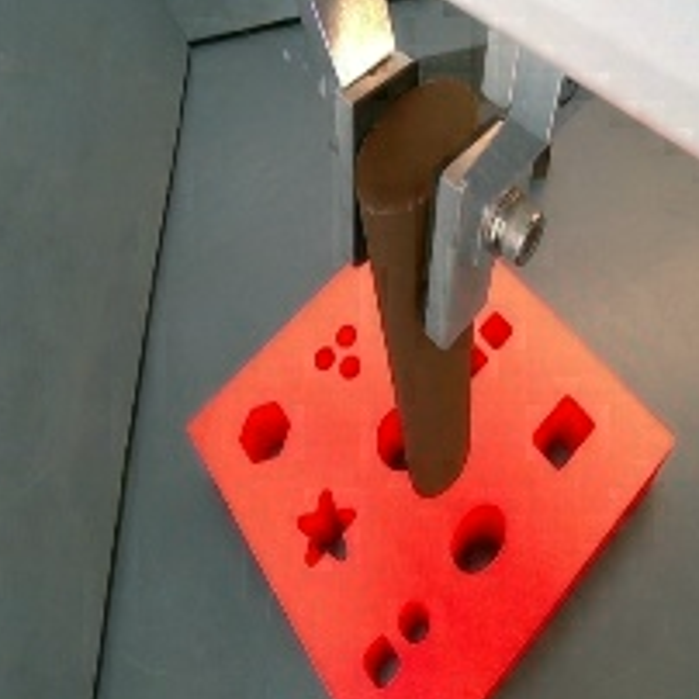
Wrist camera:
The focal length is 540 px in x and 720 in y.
Operator: The red block at (576, 524) is how far from the camera, in centimeters?
Robot: 30.7 centimeters or so.
Operator: How far do you reckon pixel (434, 271) is from the red block at (576, 524), in centimeters?
Robot: My estimate is 23.5 centimeters.
Operator: distance camera pixel (389, 600)
(in centimeters)
Robot: Estimated at 31.1 centimeters.
